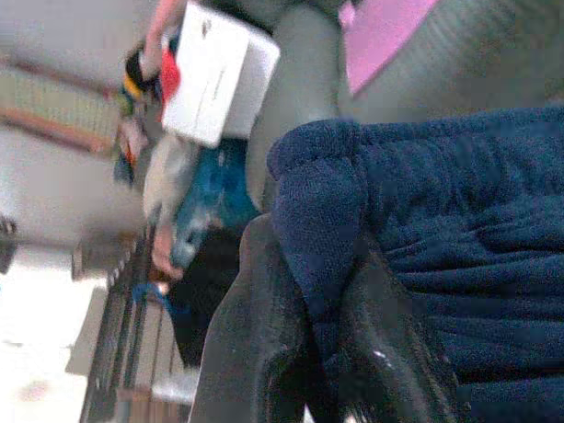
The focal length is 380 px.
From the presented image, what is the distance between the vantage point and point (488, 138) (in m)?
0.10

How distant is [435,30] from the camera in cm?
72.0

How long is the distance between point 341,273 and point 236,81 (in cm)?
108.6

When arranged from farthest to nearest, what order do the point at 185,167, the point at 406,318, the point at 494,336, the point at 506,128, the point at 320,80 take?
the point at 185,167 > the point at 320,80 > the point at 506,128 > the point at 494,336 > the point at 406,318

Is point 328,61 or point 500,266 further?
point 328,61

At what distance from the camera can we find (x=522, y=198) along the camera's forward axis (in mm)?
104

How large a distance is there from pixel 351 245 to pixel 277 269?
0.01 metres

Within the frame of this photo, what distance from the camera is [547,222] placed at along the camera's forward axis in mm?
99

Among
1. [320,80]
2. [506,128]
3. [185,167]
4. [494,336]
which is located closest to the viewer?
[494,336]

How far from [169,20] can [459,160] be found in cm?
123.0

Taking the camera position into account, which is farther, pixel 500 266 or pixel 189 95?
pixel 189 95

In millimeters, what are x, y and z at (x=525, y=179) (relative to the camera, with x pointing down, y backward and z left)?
(-9, -105, -69)

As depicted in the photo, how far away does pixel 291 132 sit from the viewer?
74 millimetres

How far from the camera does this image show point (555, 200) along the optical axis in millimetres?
104

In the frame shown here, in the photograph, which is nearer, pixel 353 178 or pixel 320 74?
pixel 353 178

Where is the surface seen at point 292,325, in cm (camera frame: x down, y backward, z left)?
(1.9, -6.1, -0.2)

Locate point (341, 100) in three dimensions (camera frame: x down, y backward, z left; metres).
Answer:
(-0.275, -0.925, -0.148)

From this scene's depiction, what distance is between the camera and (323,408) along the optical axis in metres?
0.07

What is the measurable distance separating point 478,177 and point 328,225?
0.06 m

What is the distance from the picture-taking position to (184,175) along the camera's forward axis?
4.212 ft

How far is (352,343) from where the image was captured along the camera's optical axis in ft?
0.20

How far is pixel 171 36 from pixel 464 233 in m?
1.19
